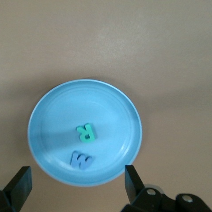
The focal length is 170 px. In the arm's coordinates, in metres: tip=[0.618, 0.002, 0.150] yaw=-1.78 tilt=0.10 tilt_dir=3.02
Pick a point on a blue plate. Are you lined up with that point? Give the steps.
Blue plate: pixel (53, 119)
Going straight down, the gripper lands at: (82, 121)
Error right in the image ≈ -0.051 m
Error up in the image ≈ 0.005 m
Image right, in the arm's axes = (cos(yaw), sin(yaw)) = (cos(-1.78), sin(-1.78)) = (-0.208, -0.978)
Image up, in the arm's axes = (-sin(yaw), cos(yaw)) = (0.978, -0.208)
Move = error right · image right + error up · image up = -0.051 · (-0.208, -0.978) + 0.005 · (0.978, -0.208) = (0.015, 0.049) m
Target = tip + move = (0.618, 0.002) + (0.015, 0.049) = (0.633, 0.051) m
Distance to move = √(0.015² + 0.049²) = 0.051 m
Lined up (within 0.02 m)? 0.051 ≥ 0.02, so no
